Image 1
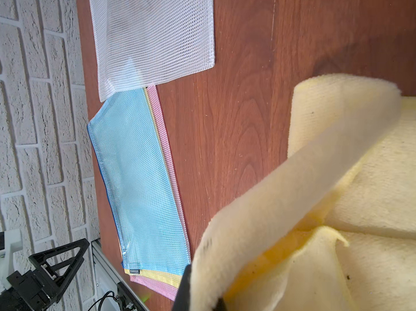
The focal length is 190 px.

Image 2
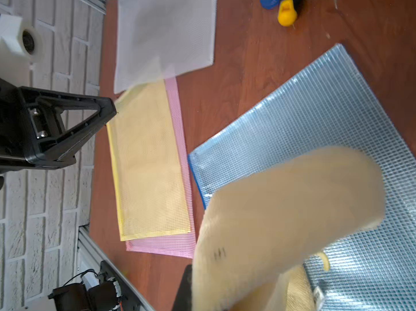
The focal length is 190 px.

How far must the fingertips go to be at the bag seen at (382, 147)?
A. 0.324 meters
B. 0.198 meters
B
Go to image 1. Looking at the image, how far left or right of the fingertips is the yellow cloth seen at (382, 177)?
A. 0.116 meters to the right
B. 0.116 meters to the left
A
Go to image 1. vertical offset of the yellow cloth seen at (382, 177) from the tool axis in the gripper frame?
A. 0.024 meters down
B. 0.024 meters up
B
